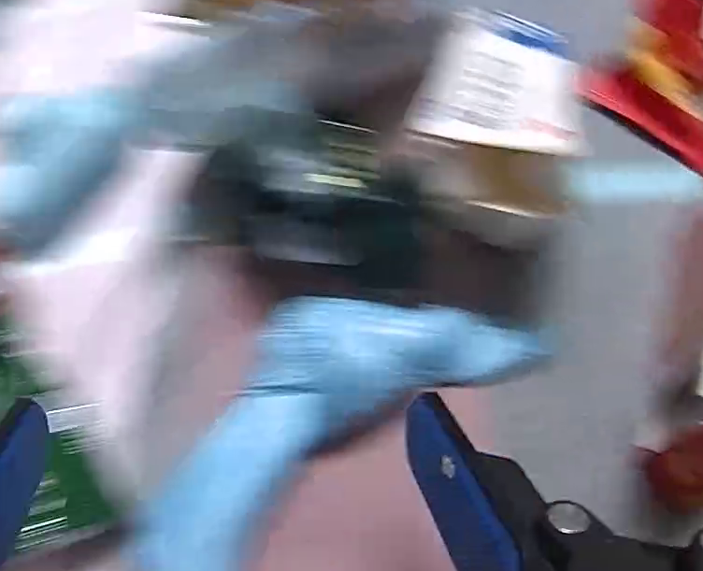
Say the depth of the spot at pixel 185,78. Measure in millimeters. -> around 163mm
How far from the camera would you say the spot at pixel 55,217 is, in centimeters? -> around 21.2cm
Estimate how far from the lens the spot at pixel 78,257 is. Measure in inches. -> around 8.8in
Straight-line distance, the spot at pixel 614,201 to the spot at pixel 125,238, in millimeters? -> around 200mm
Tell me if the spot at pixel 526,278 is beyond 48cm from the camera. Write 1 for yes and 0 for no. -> 0
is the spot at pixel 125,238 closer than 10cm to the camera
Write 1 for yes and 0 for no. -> 0
